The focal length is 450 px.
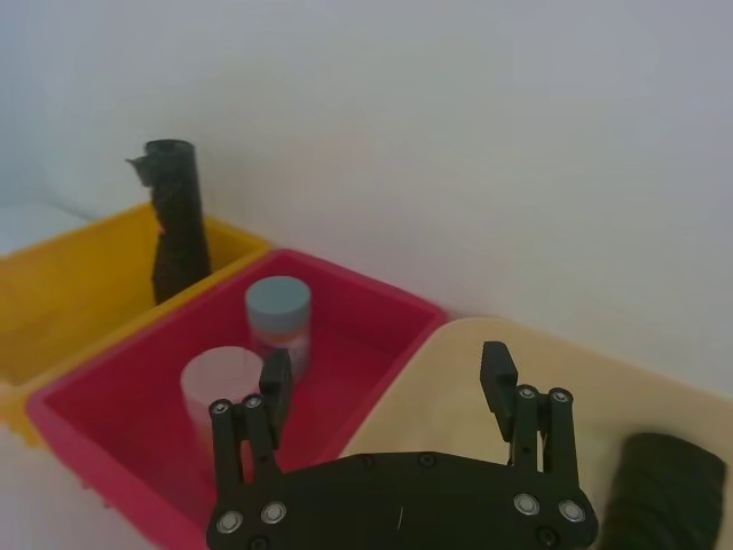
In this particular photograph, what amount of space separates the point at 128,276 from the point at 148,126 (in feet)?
0.524

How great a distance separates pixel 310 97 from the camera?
354 millimetres

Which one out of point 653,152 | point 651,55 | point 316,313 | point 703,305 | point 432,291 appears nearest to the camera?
point 651,55

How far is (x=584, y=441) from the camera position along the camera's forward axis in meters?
0.336

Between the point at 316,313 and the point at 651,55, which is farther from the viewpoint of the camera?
the point at 316,313

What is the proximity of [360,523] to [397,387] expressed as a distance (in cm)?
18.7

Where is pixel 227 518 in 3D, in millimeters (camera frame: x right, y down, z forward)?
(-33, 56, 103)

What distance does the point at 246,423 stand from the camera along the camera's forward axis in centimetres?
14.4

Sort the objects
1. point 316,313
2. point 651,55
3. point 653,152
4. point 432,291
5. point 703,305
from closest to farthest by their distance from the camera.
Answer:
point 651,55
point 653,152
point 703,305
point 432,291
point 316,313

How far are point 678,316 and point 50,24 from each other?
0.647m

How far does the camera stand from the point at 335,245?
407 millimetres

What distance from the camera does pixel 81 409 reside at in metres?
0.287

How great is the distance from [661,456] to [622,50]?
258mm

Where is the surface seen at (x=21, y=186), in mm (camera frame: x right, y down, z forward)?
(-523, -133, 670)

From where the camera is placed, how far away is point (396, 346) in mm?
391

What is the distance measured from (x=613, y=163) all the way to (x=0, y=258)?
18.80 inches

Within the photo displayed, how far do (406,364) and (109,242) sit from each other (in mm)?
339

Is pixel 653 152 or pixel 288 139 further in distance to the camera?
pixel 288 139

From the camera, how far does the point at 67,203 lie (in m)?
0.616

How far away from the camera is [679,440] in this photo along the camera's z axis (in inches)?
11.99

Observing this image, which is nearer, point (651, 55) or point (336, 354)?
point (651, 55)

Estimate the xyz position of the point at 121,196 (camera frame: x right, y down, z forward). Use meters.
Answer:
(-0.300, -0.095, 0.543)

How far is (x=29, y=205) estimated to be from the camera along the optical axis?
0.615 metres
